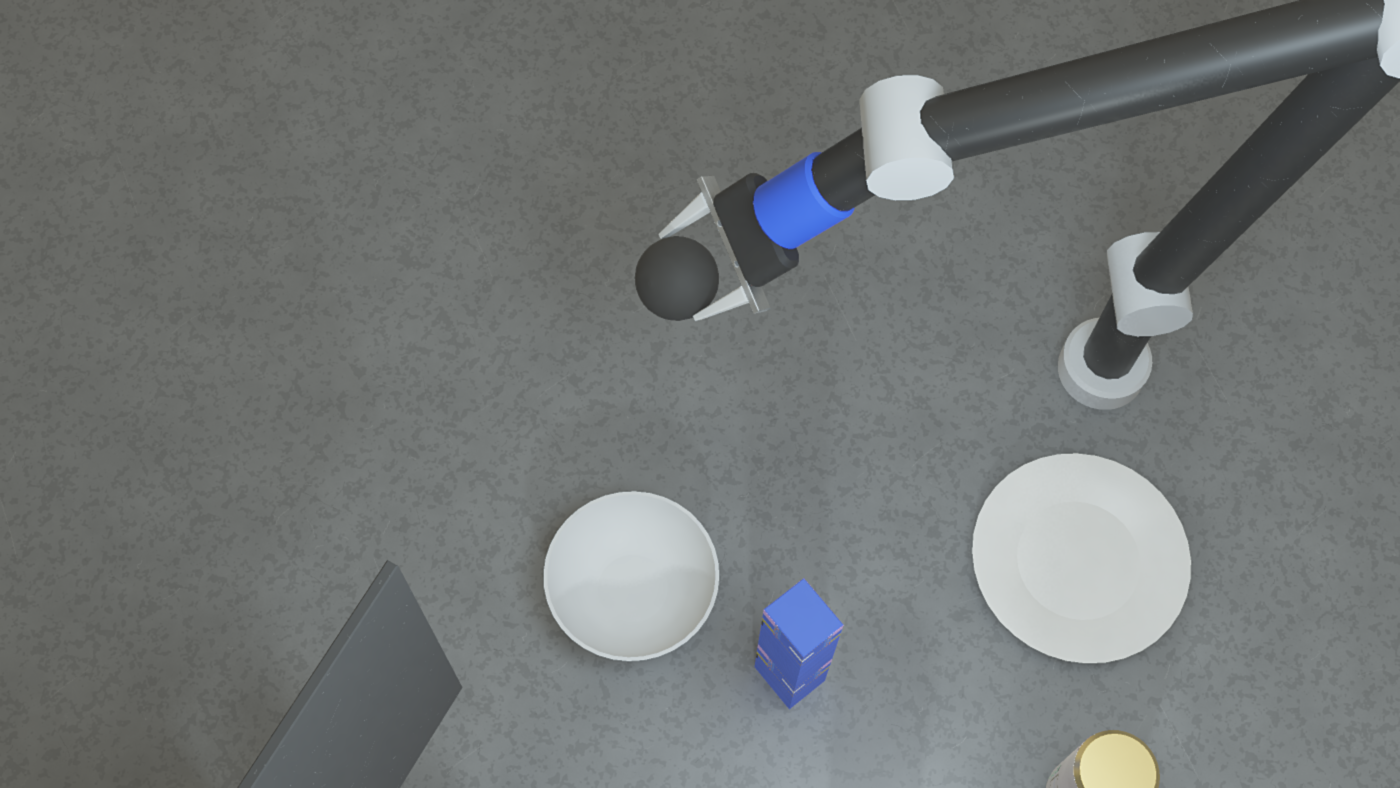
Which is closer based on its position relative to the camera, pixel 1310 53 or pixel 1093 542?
pixel 1310 53

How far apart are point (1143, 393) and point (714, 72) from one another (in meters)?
0.515

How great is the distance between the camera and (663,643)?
147.0cm

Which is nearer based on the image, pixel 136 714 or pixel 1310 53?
pixel 1310 53

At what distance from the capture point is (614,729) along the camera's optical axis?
146.6 centimetres

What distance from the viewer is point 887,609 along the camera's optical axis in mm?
1507

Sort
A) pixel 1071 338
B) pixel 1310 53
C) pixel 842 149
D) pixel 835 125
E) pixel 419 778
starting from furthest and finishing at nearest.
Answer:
1. pixel 835 125
2. pixel 1071 338
3. pixel 419 778
4. pixel 842 149
5. pixel 1310 53

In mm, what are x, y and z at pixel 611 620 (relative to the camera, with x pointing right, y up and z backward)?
(-76, -194, -1497)

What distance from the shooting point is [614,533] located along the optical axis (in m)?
1.518

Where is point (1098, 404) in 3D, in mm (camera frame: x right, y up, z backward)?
(357, -9, -1566)

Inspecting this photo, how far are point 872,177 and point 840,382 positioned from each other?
0.405 m

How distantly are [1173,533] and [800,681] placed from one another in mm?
373

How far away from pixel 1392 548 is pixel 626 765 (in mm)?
696

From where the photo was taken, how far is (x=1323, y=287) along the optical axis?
1.627 metres

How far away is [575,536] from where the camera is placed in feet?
4.923

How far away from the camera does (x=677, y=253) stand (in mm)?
1348

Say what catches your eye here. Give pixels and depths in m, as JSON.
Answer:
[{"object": "box", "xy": [797, 643], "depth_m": 1.304}, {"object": "ball", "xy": [676, 278], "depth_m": 1.343}]

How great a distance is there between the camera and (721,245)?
1639 mm
